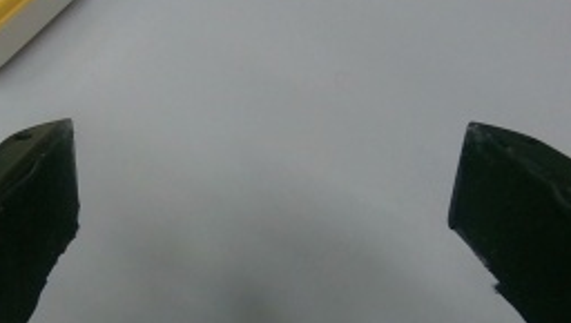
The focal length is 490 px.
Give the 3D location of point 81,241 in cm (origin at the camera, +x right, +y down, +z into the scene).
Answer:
(-7.5, 3.0, 17.3)

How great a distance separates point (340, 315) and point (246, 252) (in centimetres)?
4.0

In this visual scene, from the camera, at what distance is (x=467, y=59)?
0.872ft

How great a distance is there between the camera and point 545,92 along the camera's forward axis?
0.869 ft

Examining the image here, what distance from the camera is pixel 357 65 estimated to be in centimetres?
24.7

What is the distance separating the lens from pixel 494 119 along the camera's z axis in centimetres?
24.8

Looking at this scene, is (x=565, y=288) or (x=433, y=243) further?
(x=433, y=243)

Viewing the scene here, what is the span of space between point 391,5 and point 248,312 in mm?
188

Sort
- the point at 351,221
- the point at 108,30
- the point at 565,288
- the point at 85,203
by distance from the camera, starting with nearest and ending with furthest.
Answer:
the point at 565,288 < the point at 85,203 < the point at 351,221 < the point at 108,30

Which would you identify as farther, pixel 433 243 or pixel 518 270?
pixel 433 243

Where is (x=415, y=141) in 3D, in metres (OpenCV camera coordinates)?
(0.058, -0.010, 0.231)

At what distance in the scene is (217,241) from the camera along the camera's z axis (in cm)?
18.6

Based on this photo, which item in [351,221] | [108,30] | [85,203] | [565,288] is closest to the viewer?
[565,288]

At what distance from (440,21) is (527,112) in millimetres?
67

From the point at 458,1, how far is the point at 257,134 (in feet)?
0.52

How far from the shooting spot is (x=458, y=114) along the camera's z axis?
0.24 m

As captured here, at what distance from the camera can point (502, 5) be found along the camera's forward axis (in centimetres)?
29.6

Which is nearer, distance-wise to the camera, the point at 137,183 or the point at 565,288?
the point at 565,288

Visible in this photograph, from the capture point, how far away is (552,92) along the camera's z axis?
266mm

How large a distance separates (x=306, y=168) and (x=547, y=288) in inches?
5.32

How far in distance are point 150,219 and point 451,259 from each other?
0.390 ft

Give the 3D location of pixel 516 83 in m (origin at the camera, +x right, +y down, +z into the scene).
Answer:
(0.116, -0.041, 0.264)

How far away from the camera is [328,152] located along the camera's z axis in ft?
0.71
